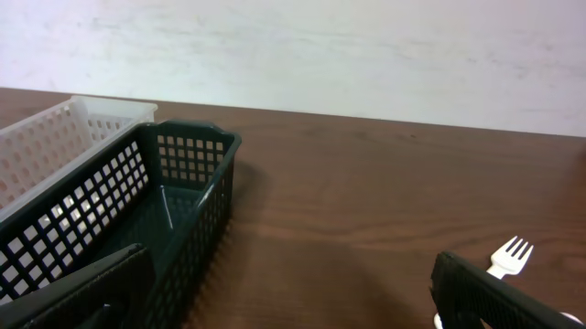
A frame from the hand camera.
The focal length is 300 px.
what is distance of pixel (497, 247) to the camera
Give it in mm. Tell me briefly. Roughly 329 millimeters.
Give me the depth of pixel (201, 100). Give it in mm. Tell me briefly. That's 616 millimeters.
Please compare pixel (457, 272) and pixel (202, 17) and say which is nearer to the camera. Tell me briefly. Pixel (457, 272).
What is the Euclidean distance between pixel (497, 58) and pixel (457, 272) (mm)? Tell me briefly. It's about 584 millimeters.
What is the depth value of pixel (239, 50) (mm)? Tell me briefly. Depth: 551 millimeters.
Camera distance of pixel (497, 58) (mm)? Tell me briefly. Roughly 519 millimeters.
